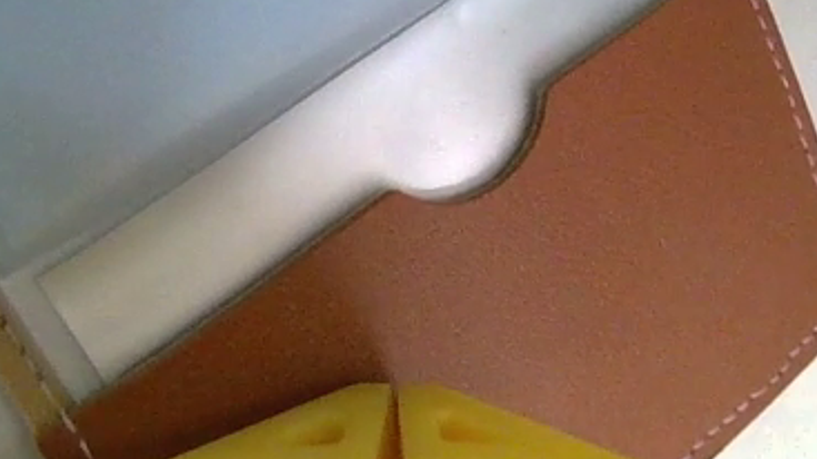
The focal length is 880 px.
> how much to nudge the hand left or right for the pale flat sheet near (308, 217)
Left by 0.3 inches
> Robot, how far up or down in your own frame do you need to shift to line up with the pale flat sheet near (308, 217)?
Up by 0.8 inches
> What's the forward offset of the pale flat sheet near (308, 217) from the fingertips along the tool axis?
0.4 inches
